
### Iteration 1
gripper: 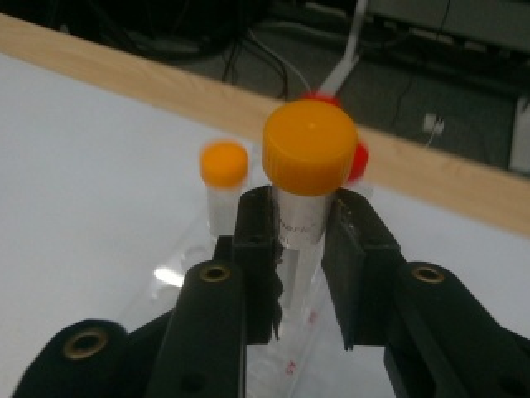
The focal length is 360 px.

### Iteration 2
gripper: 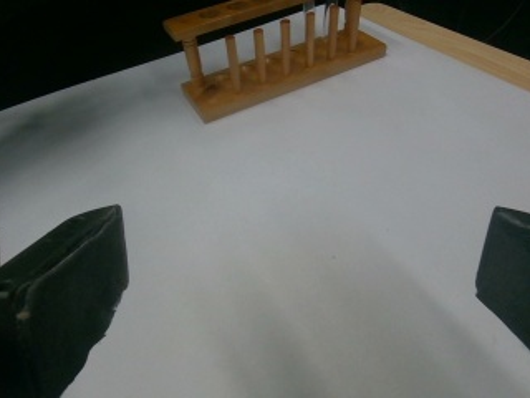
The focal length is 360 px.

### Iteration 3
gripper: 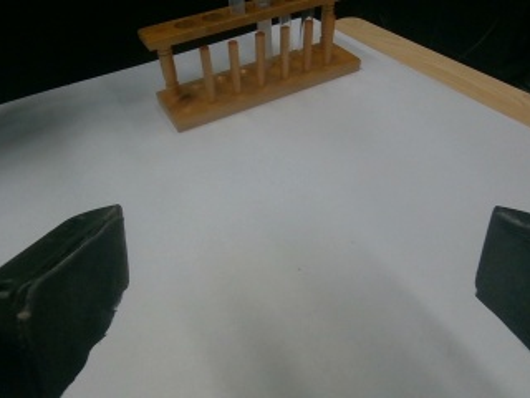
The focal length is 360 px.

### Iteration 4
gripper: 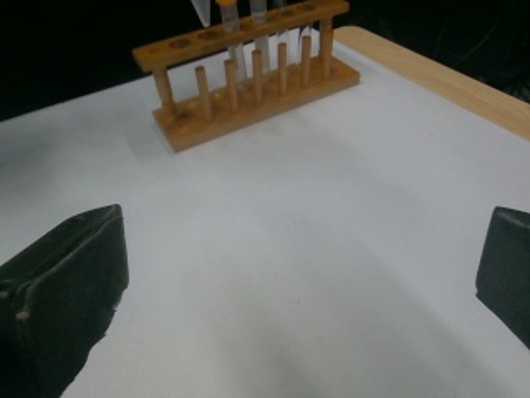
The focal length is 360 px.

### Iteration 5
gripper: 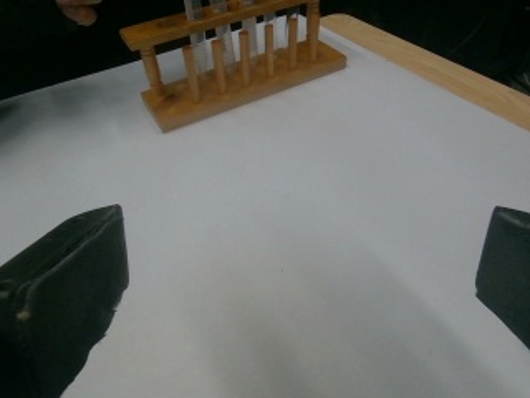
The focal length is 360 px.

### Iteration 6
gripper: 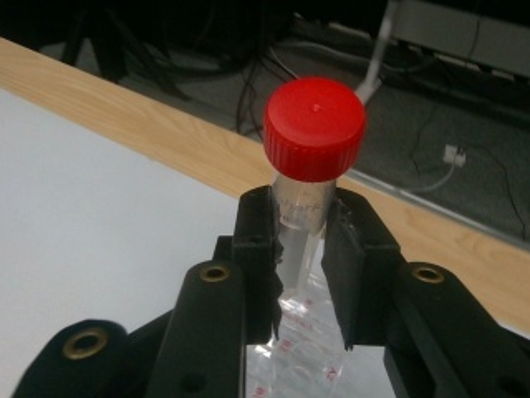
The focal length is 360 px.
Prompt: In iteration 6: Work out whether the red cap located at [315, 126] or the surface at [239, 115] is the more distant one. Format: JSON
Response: {"result": "surface at [239, 115]"}

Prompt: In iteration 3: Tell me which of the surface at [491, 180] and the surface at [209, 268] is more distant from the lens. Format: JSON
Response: {"result": "surface at [491, 180]"}

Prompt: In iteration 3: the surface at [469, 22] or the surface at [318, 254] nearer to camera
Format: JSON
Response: {"result": "surface at [318, 254]"}

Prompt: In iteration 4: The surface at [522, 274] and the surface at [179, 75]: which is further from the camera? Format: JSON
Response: {"result": "surface at [179, 75]"}

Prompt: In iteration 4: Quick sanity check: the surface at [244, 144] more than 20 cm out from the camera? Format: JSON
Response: {"result": true}

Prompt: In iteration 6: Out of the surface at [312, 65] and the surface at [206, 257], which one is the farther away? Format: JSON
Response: {"result": "surface at [312, 65]"}

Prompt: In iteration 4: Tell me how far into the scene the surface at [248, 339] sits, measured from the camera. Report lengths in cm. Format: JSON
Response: {"result_cm": 23.3}

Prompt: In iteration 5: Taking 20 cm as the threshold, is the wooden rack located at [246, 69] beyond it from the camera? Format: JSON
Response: {"result": true}

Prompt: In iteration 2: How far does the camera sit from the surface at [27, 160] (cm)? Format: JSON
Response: {"result_cm": 36.3}

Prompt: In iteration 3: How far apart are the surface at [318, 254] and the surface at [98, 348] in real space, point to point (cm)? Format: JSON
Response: {"result_cm": 15.8}

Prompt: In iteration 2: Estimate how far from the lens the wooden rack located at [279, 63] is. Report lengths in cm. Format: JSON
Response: {"result_cm": 41.8}

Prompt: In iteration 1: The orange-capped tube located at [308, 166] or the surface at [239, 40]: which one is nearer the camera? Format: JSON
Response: {"result": "orange-capped tube located at [308, 166]"}

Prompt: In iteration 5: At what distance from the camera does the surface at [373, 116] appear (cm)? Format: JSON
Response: {"result_cm": 37.6}

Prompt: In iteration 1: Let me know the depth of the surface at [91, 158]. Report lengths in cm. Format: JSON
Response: {"result_cm": 31.4}

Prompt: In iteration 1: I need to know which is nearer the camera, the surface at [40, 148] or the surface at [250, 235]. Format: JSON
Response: {"result": "surface at [250, 235]"}

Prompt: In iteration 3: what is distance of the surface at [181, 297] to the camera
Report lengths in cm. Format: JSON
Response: {"result_cm": 24.6}

